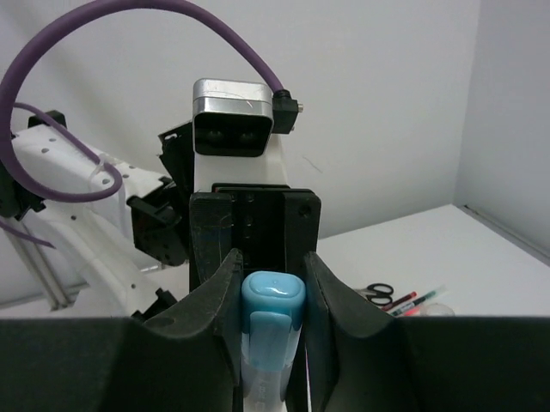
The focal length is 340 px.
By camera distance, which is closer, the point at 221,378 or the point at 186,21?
the point at 221,378

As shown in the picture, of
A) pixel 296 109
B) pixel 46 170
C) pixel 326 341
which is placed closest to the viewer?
pixel 326 341

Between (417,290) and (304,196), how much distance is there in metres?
0.524

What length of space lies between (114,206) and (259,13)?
53.1 centimetres

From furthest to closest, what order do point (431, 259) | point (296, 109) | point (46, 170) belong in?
point (431, 259), point (46, 170), point (296, 109)

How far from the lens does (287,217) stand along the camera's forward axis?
188mm

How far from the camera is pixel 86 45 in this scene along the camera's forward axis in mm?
623

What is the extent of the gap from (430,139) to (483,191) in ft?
0.640

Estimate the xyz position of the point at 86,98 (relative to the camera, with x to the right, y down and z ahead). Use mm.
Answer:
(-382, -218, 663)

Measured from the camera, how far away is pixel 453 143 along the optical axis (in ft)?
3.051

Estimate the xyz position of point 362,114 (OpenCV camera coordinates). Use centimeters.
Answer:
(20.3, -22.9, 82.4)

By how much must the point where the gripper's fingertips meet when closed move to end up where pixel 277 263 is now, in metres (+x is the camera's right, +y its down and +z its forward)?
(0.001, 0.010, 0.056)

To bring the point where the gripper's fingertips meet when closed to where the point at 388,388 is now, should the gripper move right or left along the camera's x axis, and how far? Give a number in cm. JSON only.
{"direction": "right", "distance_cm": 1.6}

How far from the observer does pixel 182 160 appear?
255 millimetres

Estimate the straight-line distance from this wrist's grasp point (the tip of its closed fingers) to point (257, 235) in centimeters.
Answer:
5.4

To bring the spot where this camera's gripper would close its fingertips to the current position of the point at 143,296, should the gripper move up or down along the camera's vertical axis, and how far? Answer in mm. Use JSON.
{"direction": "down", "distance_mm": 98}

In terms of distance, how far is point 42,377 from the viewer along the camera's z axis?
0.031 metres

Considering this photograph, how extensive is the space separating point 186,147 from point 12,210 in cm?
30.1

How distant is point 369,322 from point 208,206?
0.121 m

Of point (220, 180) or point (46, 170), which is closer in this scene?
point (220, 180)

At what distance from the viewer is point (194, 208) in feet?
0.578

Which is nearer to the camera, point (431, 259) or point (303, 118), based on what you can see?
point (431, 259)

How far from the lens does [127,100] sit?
0.684 m

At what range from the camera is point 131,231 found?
1.062ft

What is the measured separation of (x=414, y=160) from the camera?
0.924 meters

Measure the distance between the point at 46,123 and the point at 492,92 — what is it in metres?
0.890

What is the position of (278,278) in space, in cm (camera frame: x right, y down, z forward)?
(0.0, 2.3, 11.3)
